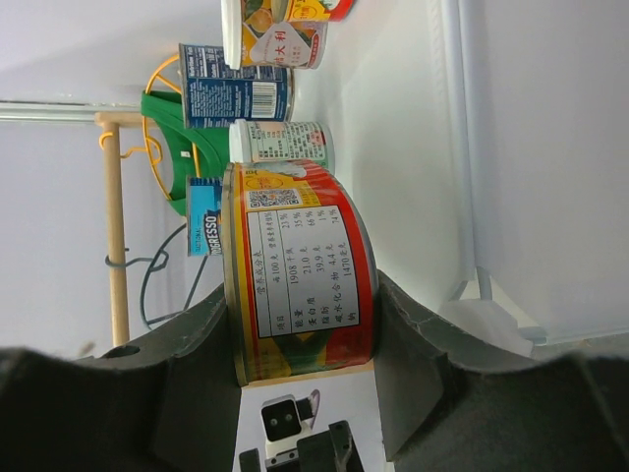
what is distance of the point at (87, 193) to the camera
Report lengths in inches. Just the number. 31.2
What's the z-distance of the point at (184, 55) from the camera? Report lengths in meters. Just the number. 0.370
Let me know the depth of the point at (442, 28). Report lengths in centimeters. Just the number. 13.7
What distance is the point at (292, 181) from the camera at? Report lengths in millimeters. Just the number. 134
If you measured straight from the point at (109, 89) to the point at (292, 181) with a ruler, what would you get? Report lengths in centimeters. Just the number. 73.6
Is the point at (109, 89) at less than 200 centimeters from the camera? yes
